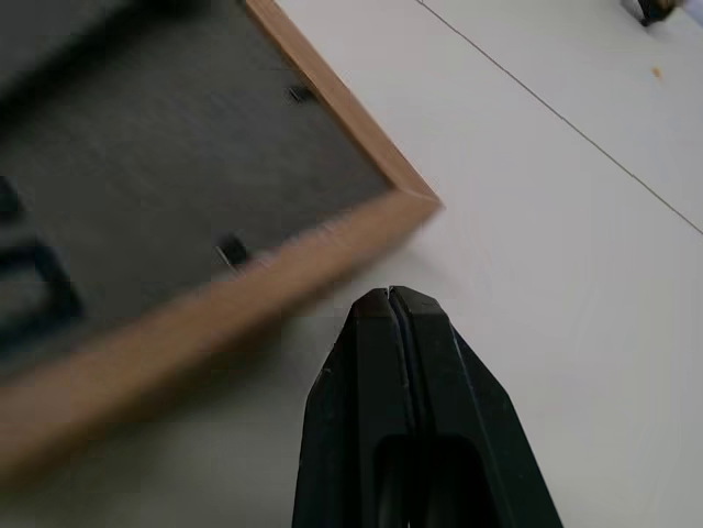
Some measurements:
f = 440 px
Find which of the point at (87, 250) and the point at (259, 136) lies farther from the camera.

the point at (259, 136)

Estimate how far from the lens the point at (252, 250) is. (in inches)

3.5 inches

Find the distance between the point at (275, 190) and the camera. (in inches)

3.8 inches

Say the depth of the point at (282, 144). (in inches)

4.1 inches

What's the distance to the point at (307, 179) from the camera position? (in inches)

4.0 inches

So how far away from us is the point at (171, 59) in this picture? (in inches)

4.1 inches

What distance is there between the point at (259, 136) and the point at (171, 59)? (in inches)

1.2 inches

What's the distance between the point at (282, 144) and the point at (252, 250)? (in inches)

1.2 inches

